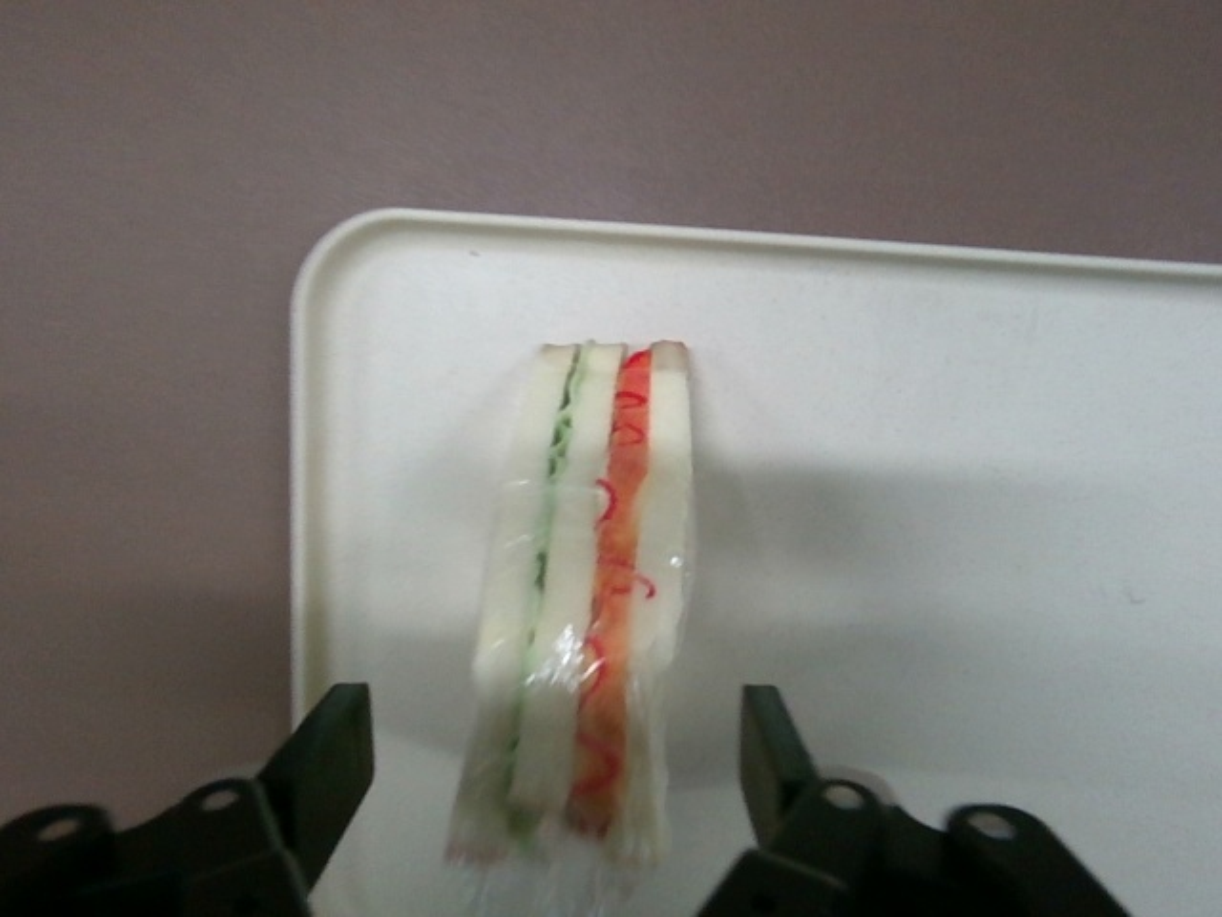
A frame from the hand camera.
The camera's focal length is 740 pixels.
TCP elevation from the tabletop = 9.1 centimeters
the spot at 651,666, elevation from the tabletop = 7.8 centimeters
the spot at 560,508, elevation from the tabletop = 5.1 centimeters
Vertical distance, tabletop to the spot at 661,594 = 6.5 centimeters
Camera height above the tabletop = 24.4 centimeters
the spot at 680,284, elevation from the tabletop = 0.0 centimeters
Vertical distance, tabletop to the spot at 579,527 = 5.5 centimeters
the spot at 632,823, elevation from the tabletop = 9.9 centimeters
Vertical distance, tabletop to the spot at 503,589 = 6.8 centimeters
